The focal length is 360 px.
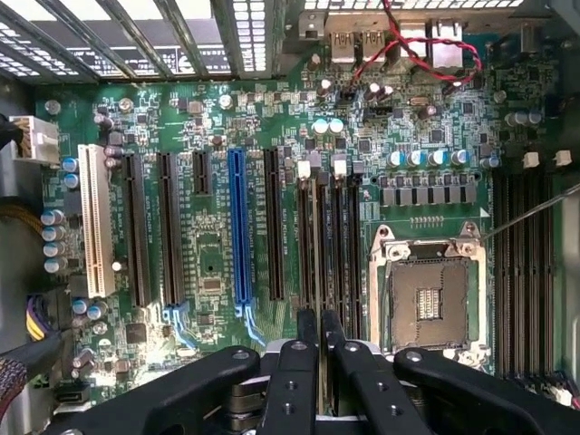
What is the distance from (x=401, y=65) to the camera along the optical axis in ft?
0.675

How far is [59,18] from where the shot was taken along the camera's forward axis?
0.140 m

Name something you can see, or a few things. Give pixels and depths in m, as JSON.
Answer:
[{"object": "motherboard", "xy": [208, 119], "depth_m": 0.214}, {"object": "processor socket", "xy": [425, 304], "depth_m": 0.226}]

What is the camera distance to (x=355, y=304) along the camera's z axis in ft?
0.728

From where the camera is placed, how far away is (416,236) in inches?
8.85

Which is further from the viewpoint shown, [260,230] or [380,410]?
[260,230]

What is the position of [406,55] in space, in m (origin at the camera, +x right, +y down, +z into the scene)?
(0.063, -0.090, 0.191)

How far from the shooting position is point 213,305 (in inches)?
8.64

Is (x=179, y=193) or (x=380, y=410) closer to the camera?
(x=380, y=410)

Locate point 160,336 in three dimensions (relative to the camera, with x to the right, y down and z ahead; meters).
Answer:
(-0.079, 0.071, 0.218)

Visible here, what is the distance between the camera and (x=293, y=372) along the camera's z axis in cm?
9.4

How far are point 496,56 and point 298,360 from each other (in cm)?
22.5

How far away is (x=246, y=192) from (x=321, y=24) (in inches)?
3.95

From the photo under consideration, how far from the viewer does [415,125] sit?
0.727 ft

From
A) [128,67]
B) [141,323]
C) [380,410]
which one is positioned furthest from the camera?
[141,323]

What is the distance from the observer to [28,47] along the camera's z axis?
161 mm

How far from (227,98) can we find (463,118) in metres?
0.147

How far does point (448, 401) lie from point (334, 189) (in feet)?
0.456
